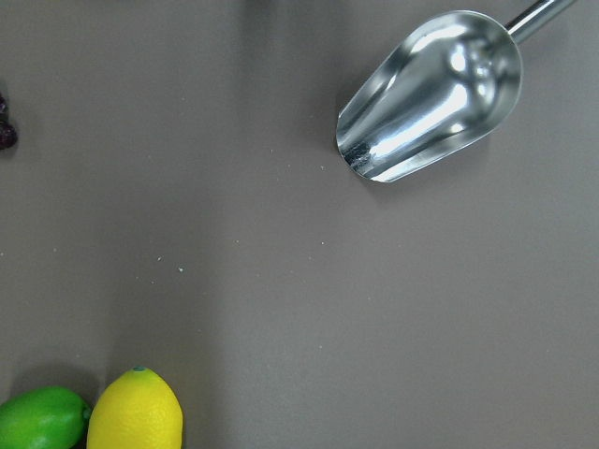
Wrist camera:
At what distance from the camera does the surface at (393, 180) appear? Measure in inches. 13.8 in.
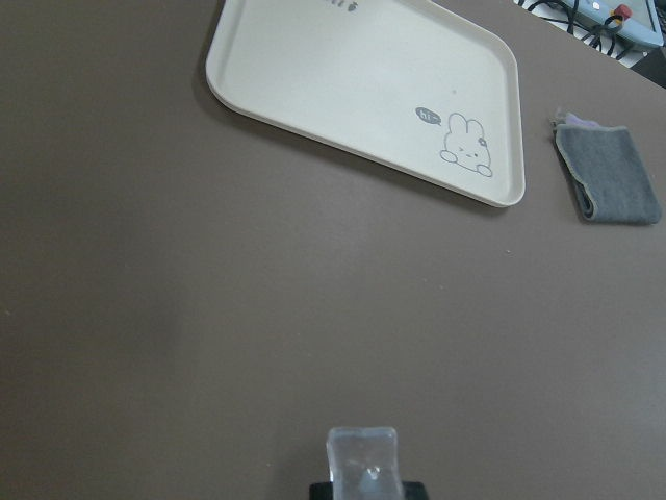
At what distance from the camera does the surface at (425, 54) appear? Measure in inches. 19.2 in.
